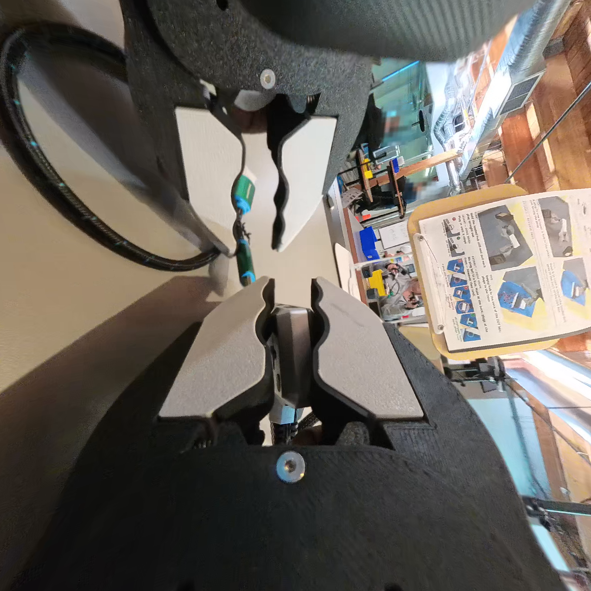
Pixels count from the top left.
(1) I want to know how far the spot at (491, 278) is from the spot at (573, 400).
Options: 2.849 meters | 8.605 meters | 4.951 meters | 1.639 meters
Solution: 4.951 meters
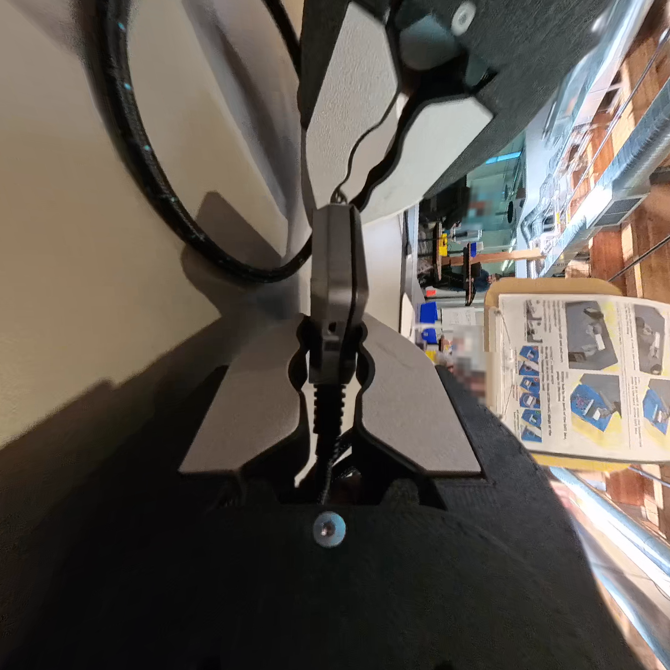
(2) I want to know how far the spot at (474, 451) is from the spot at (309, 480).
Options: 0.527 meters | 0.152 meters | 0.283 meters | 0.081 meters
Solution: 0.081 meters
